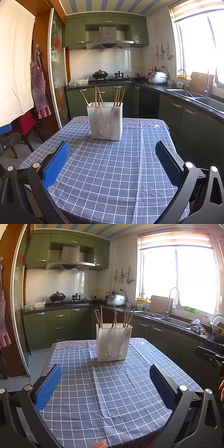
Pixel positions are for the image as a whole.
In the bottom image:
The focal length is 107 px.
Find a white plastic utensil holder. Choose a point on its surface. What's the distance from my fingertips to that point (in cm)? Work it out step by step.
Where the fingertips would meet: at (105, 363), depth ≈ 13.1 cm
White plastic utensil holder: at (114, 342), depth ≈ 43.2 cm
Ahead = object depth - fingertip depth = 43.2 - 13.1 = 30.1 cm
Right of the fingertips ≈ 3.6 cm
Down from the fingertips ≈ -0.8 cm
Total distance = √(ahead² + right² + down²) = √(30.1² + 3.6² + (-0.8)²) = 30.3 cm
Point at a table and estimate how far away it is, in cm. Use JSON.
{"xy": [106, 396], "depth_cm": 29.1}
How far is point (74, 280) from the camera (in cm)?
210.8
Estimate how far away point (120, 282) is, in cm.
197.2
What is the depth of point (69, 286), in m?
2.087
